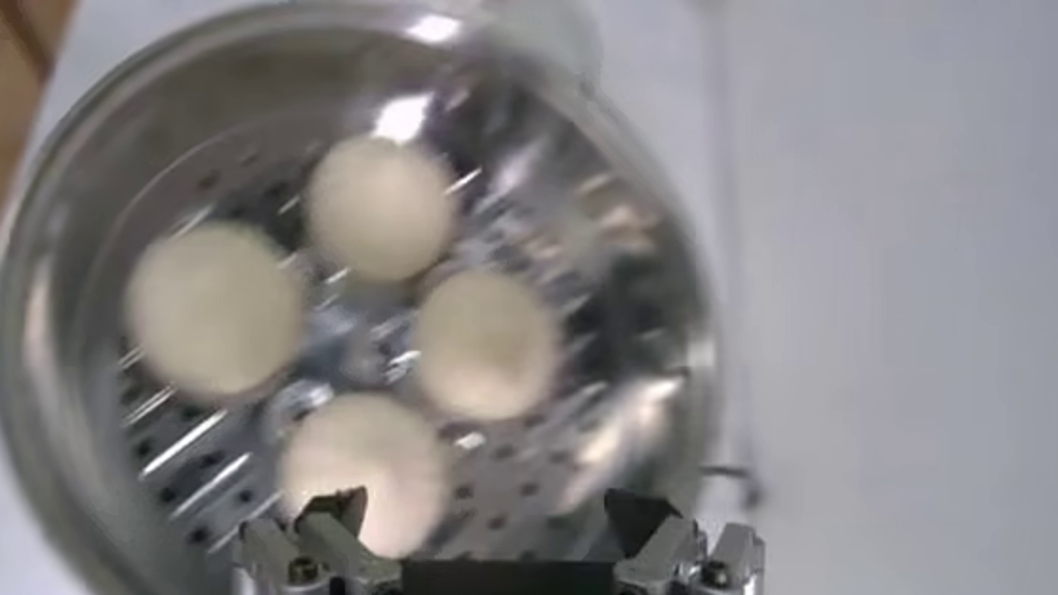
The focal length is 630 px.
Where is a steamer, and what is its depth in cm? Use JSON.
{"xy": [42, 361], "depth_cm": 23.3}
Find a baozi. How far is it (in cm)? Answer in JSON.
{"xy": [382, 208], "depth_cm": 31.1}
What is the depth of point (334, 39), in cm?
30.4
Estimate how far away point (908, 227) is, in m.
0.670
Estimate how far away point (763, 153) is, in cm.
64.6
